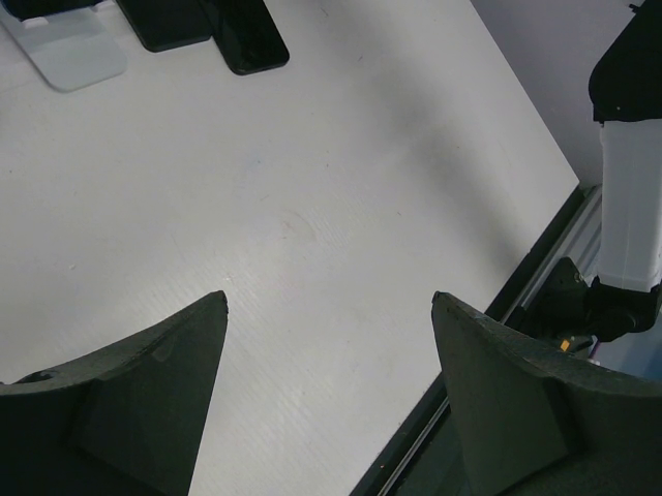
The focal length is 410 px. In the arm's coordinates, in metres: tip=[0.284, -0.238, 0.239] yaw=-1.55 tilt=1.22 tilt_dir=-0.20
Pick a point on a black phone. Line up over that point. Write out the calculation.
Black phone: pixel (246, 36)
Spot straight below the gripper: (197, 337)
Gap right in the image ≈ 0.020 m
Gap up in the image ≈ 0.308 m
Image right, in the arm's axes = (cos(yaw), sin(yaw)) = (cos(-1.55), sin(-1.55)) = (0.021, -1.000)
Image up, in the arm's axes = (-sin(yaw), cos(yaw)) = (1.000, 0.021)
Move = gap right × image right + gap up × image up = 0.020 × (0.021, -1.000) + 0.308 × (1.000, 0.021) = (0.308, -0.014) m
New position = tip + move = (0.284, -0.238) + (0.308, -0.014) = (0.592, -0.252) m
Length of the move = √(0.308² + (-0.014)²) = 0.308 m
Lined up to begin with (within 0.02 m)? 0.308 ≥ 0.02, so no
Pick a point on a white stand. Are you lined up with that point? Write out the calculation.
White stand: pixel (69, 47)
Spot straight below the gripper: (197, 337)
Gap right in the image ≈ -0.125 m
Gap up in the image ≈ 0.232 m
Image right, in the arm's axes = (cos(yaw), sin(yaw)) = (cos(-1.55), sin(-1.55)) = (0.021, -1.000)
Image up, in the arm's axes = (-sin(yaw), cos(yaw)) = (1.000, 0.021)
Move = gap right × image right + gap up × image up = -0.125 × (0.021, -1.000) + 0.232 × (1.000, 0.021) = (0.229, 0.130) m
New position = tip + move = (0.284, -0.238) + (0.229, 0.130) = (0.513, -0.108) m
Length of the move = √(0.229² + 0.130²) = 0.263 m
Lined up (within 0.02 m)? 0.263 ≥ 0.02, so no
